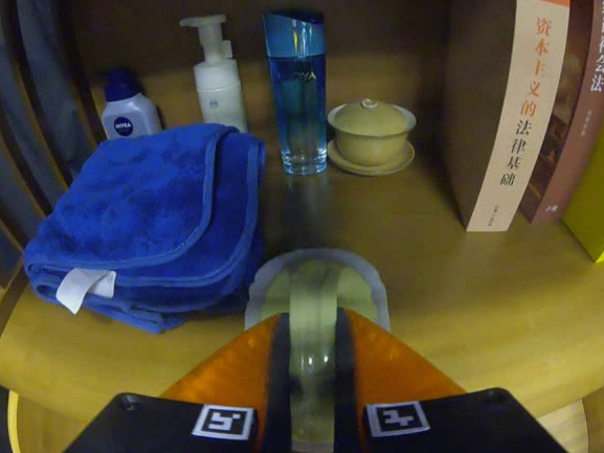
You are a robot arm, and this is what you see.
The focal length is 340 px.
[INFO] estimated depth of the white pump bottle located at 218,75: 0.333 m.
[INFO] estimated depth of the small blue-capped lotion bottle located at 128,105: 0.347 m.
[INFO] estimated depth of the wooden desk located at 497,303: 0.231 m.
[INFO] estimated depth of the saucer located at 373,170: 0.369 m.
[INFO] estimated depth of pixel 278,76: 0.311 m.
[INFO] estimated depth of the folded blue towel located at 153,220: 0.232 m.
